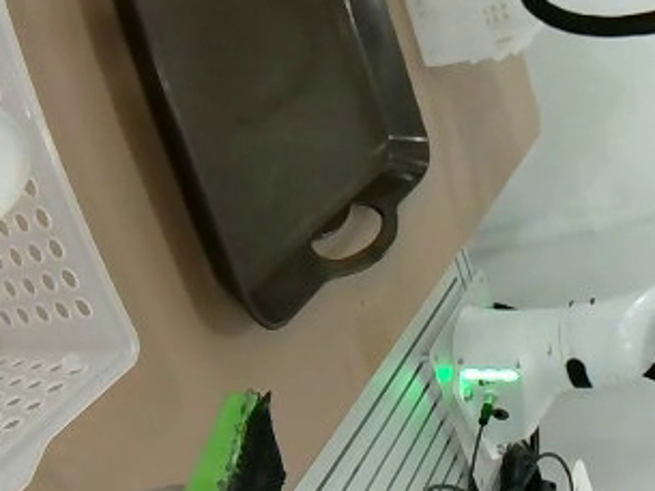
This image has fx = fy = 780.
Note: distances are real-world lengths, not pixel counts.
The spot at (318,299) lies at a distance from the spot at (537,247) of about 56 inches.
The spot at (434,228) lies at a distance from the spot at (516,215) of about 47 inches.
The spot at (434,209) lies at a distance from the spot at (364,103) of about 6 inches.
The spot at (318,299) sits 21 inches from the camera.
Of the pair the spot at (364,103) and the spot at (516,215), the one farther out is the spot at (516,215).
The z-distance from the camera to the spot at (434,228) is 28 inches.
